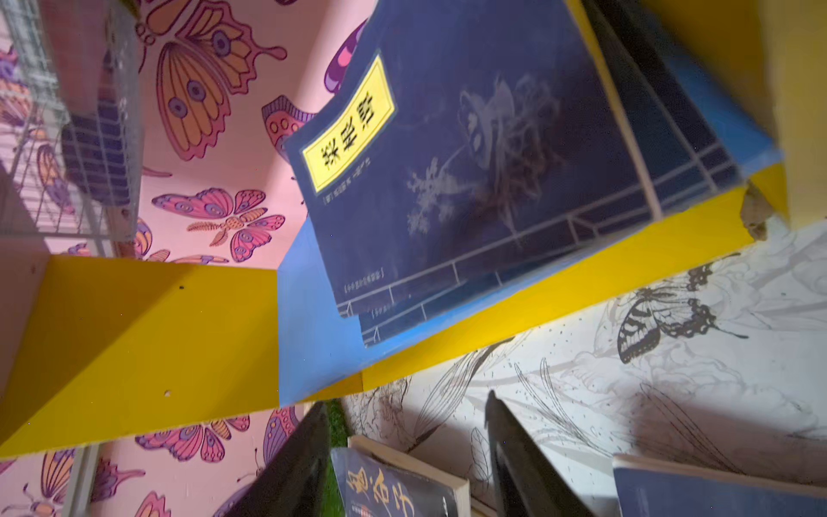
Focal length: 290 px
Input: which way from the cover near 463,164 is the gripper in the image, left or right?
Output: left
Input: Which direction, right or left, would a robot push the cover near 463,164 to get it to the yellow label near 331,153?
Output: left
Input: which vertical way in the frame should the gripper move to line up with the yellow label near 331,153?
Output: up
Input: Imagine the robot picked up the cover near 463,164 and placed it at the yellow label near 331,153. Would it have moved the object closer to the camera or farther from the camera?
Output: farther
